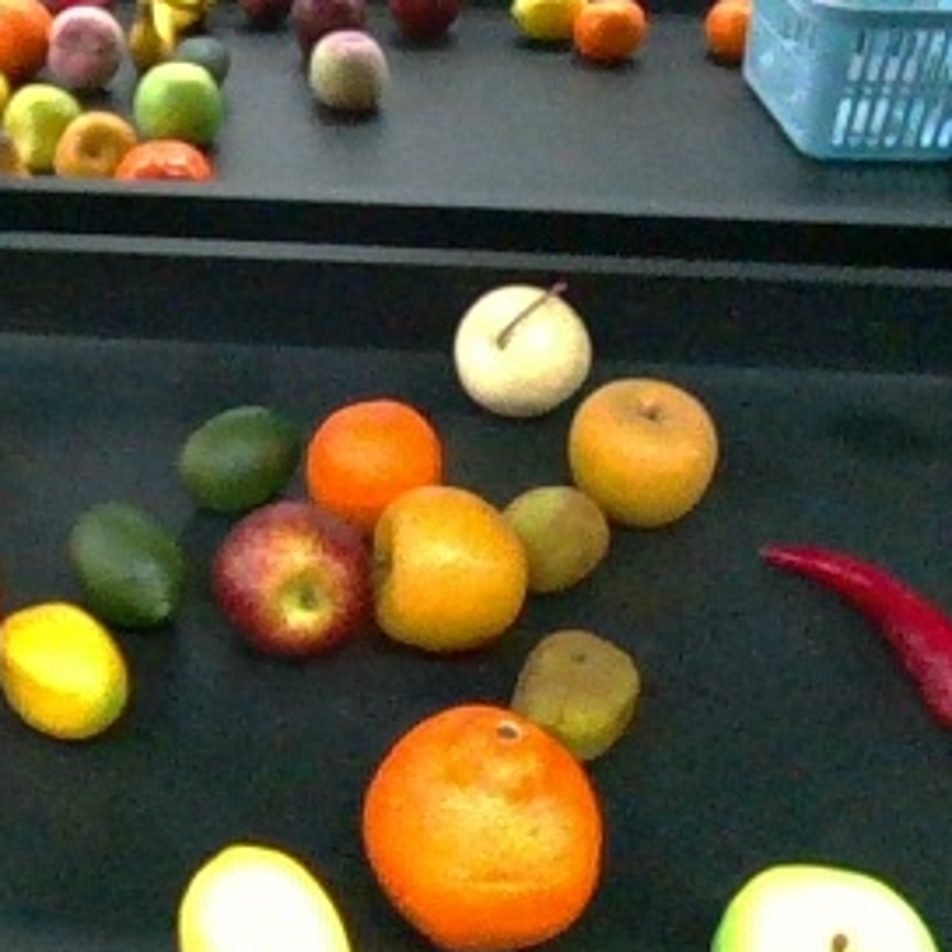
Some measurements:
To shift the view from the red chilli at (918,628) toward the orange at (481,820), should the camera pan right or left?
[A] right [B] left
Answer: B
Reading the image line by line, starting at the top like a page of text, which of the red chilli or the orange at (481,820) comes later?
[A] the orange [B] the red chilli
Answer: A
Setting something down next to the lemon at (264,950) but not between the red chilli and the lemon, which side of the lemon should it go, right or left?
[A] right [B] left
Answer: B
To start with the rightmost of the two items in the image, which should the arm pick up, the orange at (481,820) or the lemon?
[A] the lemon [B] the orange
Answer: B
